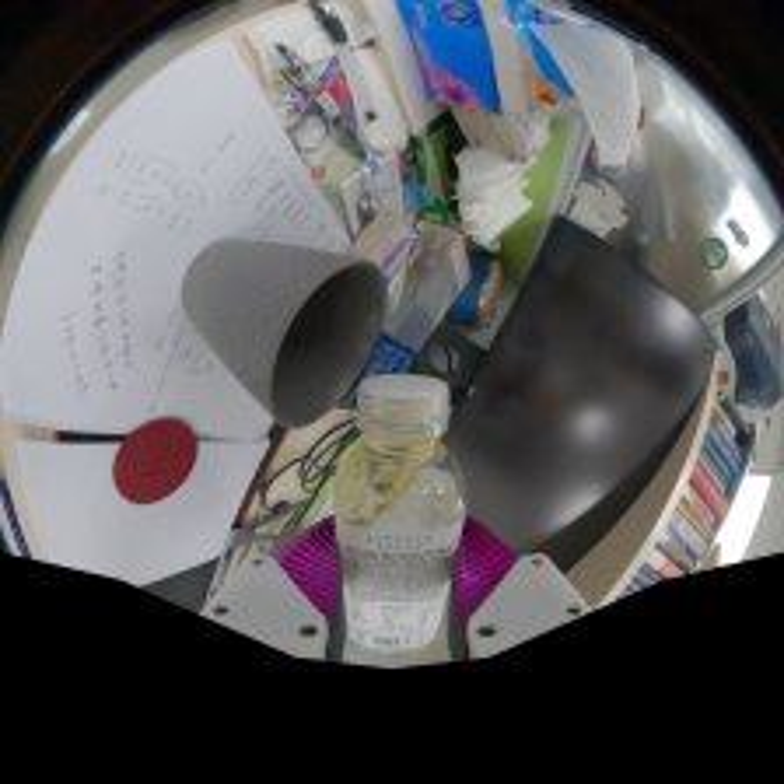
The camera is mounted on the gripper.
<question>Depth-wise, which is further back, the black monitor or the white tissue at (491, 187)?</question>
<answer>Farther: the black monitor</answer>
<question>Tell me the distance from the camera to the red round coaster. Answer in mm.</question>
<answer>173 mm from the camera.</answer>
